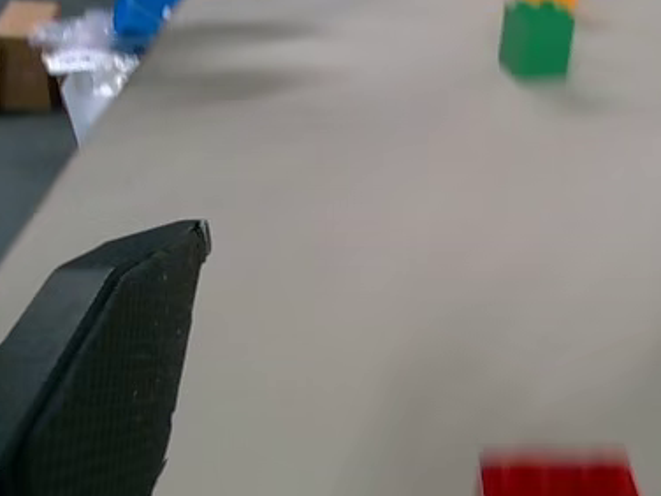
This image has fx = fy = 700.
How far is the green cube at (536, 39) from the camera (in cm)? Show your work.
Real size ≈ 4.2 cm
Endpoints: (531, 78), (541, 5)
Apparent size = √((541 - 531)² + (78 - 5)²) = 74 px
Distance from the camera = focal length × real size / apparent size = 700 × 4.2 / 74 = 39.7 cm
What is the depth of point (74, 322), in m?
0.067
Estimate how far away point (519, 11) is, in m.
0.402
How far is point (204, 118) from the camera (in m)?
0.352
